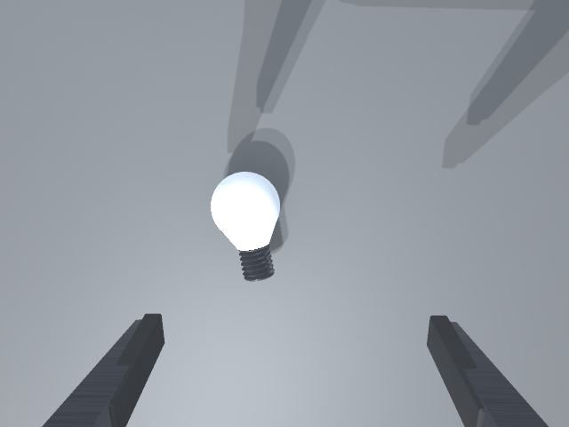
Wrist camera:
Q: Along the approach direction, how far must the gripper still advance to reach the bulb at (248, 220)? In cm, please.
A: 5.0
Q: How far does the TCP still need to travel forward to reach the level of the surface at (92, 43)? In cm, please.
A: 9.2
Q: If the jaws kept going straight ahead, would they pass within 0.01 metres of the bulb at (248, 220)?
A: no
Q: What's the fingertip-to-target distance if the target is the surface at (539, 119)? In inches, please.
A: 5.3
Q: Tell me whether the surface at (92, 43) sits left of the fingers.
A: yes
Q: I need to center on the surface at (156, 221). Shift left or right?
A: left
